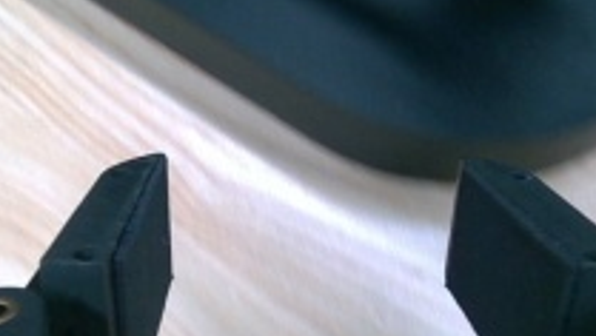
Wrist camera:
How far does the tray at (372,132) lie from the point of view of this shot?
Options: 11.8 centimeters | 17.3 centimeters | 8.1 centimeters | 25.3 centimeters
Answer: 17.3 centimeters
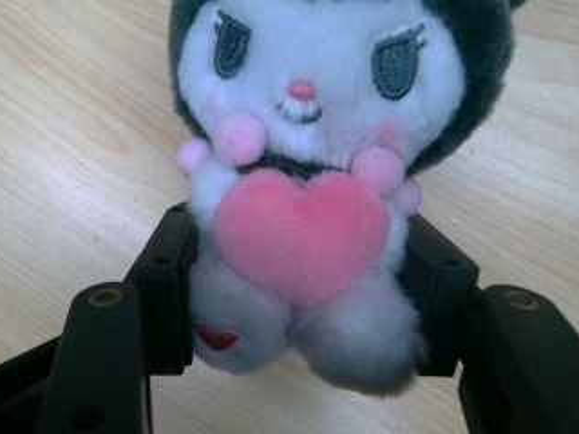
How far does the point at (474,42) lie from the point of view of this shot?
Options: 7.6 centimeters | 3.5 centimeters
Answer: 7.6 centimeters
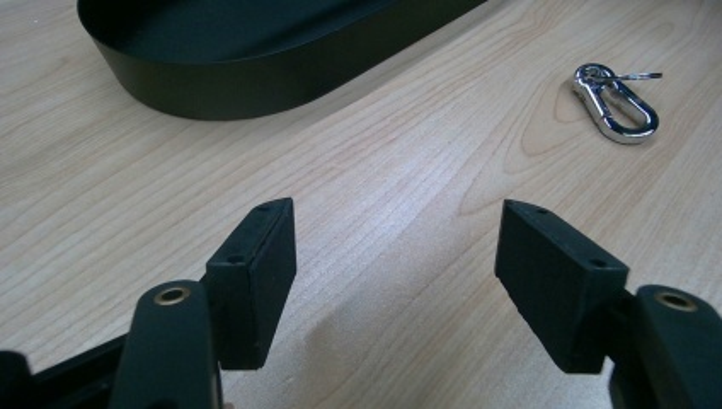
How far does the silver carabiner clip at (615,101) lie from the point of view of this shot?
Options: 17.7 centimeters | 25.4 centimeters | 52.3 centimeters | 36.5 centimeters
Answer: 17.7 centimeters
